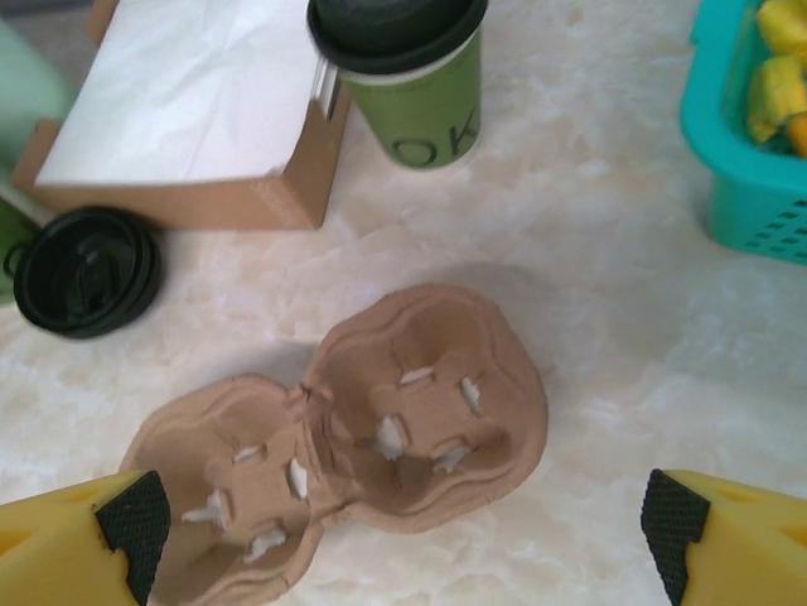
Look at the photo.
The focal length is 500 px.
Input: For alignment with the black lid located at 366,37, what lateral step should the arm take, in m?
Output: 0.016 m to the left.
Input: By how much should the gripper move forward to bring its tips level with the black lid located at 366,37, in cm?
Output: ~17.9 cm.
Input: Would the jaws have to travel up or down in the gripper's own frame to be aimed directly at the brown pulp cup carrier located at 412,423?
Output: Down.
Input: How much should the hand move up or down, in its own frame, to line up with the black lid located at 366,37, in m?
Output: 0.085 m up.
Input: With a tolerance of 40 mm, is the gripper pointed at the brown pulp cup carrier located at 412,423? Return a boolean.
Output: False
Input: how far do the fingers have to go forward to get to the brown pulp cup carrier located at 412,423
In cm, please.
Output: ~14.4 cm.
